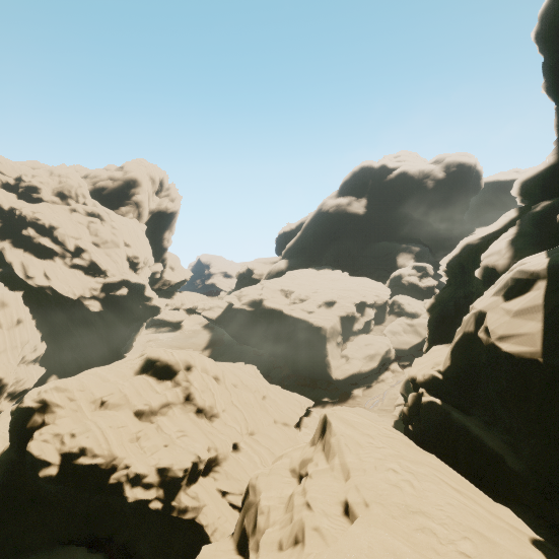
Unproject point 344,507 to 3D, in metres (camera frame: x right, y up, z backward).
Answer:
(1.98, -7.01, -9.67)

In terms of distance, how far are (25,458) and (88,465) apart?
10.8 ft

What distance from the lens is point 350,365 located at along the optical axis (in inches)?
1799

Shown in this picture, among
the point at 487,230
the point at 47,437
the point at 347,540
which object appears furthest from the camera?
the point at 487,230

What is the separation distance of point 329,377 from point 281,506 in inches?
1383

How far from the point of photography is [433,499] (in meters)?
9.45

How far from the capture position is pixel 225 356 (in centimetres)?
6822

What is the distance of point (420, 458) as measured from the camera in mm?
11750

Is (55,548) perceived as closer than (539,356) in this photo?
No

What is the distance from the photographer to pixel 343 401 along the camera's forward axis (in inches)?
1679

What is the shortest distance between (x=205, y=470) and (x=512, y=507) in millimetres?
16169

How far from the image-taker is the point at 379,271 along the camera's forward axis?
245ft

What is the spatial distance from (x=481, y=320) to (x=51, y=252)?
61.0m

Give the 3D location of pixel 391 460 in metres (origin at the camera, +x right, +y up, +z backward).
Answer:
(3.85, -6.29, -11.12)

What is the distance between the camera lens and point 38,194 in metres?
61.1

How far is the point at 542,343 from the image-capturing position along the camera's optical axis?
43.5 feet

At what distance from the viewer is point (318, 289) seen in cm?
5949

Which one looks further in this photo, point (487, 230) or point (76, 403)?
point (487, 230)

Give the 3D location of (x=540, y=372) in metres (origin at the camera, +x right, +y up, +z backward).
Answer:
(10.01, -3.64, -12.81)

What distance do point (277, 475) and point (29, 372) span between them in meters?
44.5

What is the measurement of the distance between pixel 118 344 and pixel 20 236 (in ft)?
80.0

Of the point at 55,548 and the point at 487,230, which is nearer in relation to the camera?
the point at 55,548

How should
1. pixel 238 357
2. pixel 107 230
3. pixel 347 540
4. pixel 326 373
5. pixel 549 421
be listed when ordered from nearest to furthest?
pixel 347 540, pixel 549 421, pixel 326 373, pixel 107 230, pixel 238 357
